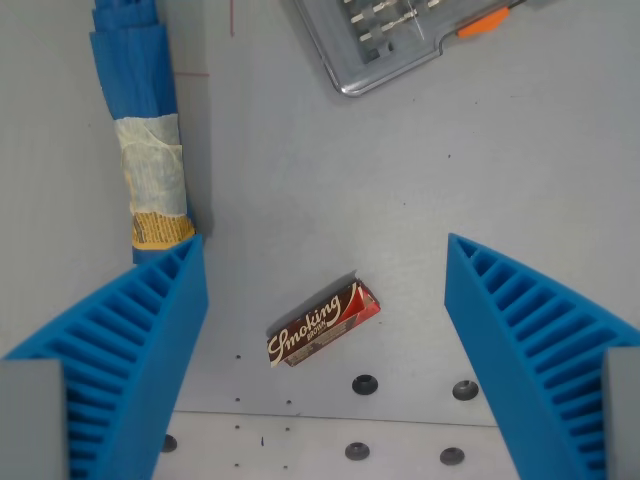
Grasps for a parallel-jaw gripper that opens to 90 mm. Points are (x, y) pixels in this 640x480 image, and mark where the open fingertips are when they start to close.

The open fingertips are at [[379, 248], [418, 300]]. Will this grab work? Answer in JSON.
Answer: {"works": false, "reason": "misses"}

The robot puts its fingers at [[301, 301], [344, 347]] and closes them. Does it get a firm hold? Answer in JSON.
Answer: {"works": true}

